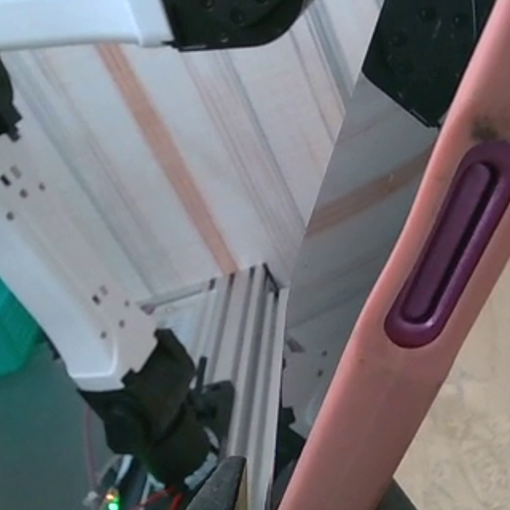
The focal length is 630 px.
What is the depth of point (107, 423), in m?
0.506
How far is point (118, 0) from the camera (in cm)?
26.7
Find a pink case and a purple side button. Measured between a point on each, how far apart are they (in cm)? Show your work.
Pink case: pixel (493, 137), depth: about 6.2 cm
Purple side button: pixel (453, 241), depth: about 6.7 cm
Gap in the image plane: about 1.0 cm
Depth gap = 6.7 - 6.2 = 0.5 cm
Distance = sqrt(gap in the image plane^2 + depth gap^2) = sqrt(1.0^2 + 0.5^2) = 1.1 cm
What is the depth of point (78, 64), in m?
0.697
